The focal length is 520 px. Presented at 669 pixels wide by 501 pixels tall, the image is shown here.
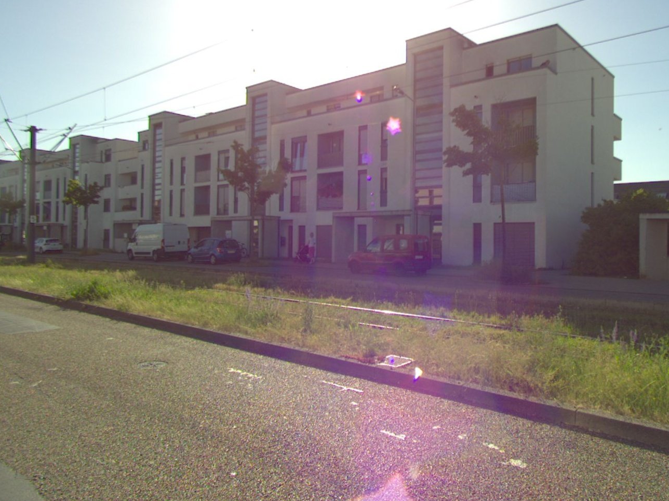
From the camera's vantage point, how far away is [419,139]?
1190 inches

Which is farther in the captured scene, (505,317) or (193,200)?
(193,200)

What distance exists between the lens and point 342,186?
3400cm

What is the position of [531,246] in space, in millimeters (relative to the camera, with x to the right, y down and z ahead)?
(9879, -207, 25403)

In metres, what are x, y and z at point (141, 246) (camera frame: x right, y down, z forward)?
(-13.04, -0.34, 36.31)

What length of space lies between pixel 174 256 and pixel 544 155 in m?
24.0

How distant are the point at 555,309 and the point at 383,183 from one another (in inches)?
865

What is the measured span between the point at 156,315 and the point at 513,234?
2100 centimetres

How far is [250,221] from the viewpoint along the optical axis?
35.8 meters

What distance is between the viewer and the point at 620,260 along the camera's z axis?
68.2 ft

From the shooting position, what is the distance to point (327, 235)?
35.3 metres

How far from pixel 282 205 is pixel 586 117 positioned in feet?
69.3

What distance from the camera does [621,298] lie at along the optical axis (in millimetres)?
13455

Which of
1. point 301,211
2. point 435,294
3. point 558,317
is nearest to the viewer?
point 558,317

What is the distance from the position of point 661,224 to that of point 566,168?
279 inches

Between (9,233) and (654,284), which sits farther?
(9,233)

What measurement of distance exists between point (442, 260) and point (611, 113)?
53.2ft

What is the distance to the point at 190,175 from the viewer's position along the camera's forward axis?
46.8m

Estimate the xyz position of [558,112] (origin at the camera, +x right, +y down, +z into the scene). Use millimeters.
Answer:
(11677, -6972, 25928)

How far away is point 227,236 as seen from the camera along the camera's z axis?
3778 centimetres

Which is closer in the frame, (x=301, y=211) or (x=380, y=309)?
(x=380, y=309)

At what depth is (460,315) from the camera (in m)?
10.1

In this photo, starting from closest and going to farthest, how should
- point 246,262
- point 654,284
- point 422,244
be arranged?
1. point 654,284
2. point 422,244
3. point 246,262
